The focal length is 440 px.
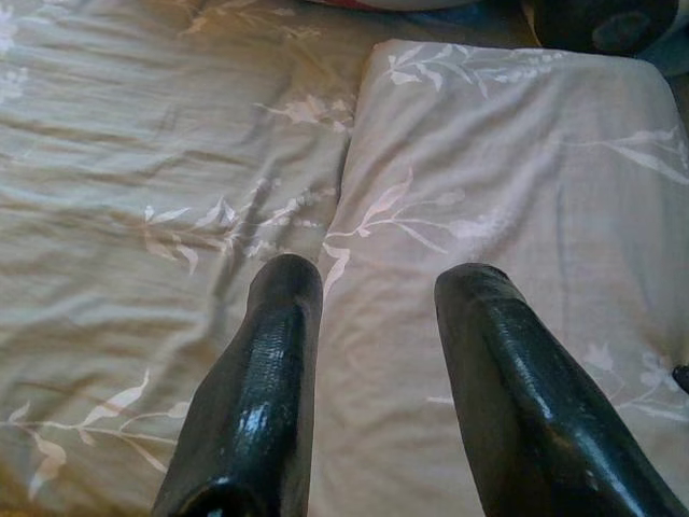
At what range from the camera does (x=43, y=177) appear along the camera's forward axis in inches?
19.02

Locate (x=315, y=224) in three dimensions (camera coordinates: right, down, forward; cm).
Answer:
(-3.3, -3.9, 50.1)

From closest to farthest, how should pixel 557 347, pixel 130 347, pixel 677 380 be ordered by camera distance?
pixel 557 347 → pixel 677 380 → pixel 130 347

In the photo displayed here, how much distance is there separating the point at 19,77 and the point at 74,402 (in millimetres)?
415

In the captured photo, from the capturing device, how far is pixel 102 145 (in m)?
0.51

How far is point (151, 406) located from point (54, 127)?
35.4cm

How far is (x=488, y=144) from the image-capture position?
0.45m

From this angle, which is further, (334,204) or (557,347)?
(334,204)

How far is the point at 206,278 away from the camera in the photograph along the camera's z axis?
45.7 cm

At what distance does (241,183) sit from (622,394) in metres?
0.43

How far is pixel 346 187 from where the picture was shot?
482mm

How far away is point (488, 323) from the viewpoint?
2.97 inches

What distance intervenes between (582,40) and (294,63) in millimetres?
373

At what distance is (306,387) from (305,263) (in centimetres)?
3.8

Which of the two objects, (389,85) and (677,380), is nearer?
(677,380)

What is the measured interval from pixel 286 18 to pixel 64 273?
45.9 cm

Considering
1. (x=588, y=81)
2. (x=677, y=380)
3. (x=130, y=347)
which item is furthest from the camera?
(x=588, y=81)

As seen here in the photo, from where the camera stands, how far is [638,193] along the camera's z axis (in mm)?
425

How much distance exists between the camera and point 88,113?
0.53 meters

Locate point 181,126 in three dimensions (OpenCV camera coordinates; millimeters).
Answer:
(-203, -164, 536)

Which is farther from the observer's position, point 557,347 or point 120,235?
point 120,235

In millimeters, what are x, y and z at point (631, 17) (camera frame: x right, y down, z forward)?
(340, -284, 504)

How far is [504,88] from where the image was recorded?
484 mm
